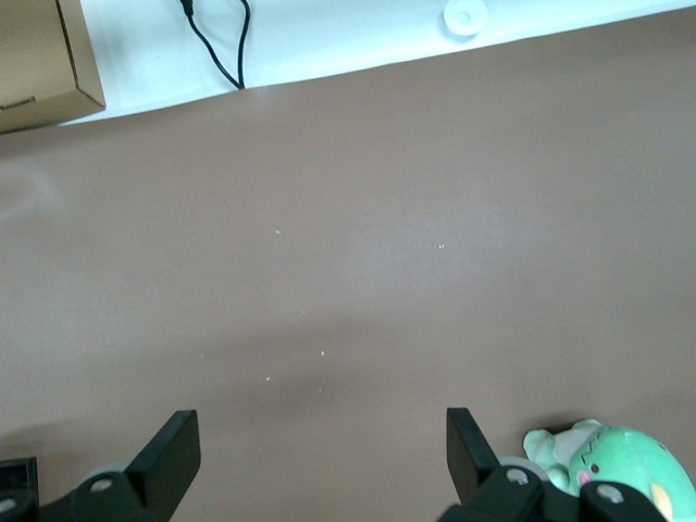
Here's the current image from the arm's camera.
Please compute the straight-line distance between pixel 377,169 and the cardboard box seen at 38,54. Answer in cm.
47.6
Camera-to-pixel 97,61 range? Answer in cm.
61.9
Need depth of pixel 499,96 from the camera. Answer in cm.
58.1
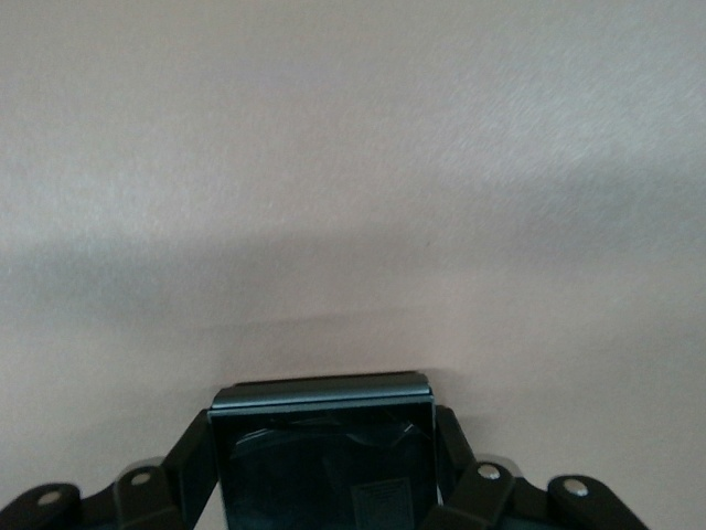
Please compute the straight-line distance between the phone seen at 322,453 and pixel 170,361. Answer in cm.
6.2
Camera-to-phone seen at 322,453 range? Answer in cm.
13.2
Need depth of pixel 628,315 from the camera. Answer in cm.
14.3
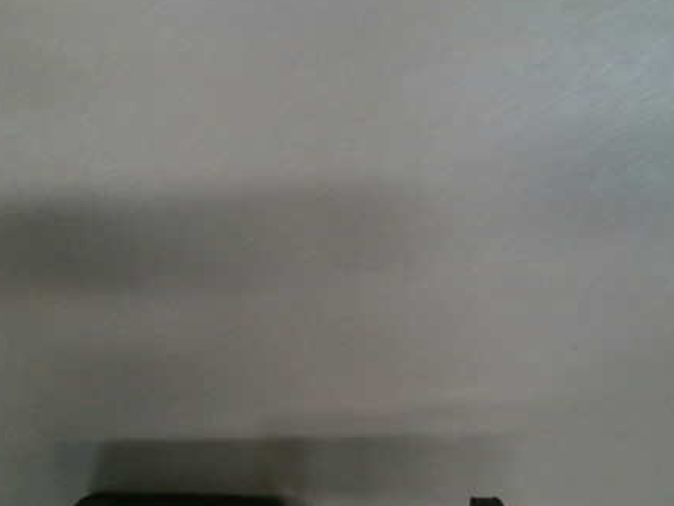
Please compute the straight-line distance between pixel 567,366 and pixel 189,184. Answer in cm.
12.7
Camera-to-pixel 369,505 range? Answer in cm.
19.2
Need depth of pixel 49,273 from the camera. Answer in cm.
19.1
